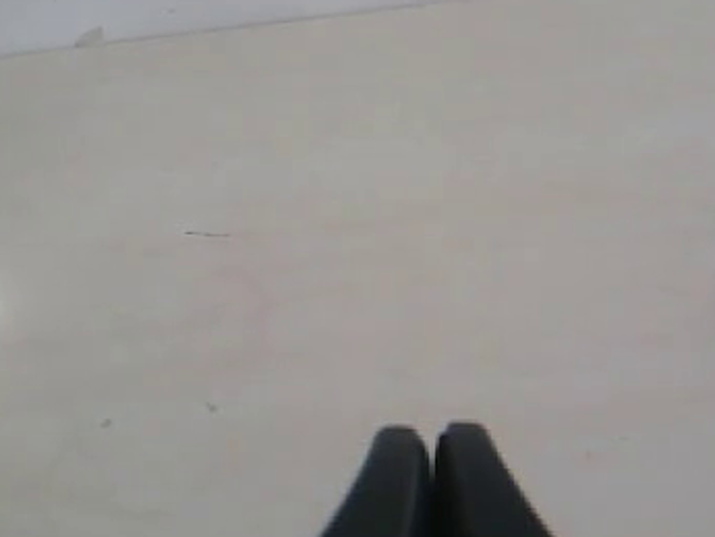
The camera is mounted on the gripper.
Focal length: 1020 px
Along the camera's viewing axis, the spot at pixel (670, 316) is 15 inches out.
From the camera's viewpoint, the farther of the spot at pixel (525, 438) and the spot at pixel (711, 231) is the spot at pixel (711, 231).
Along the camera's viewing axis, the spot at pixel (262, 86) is 24 inches out.
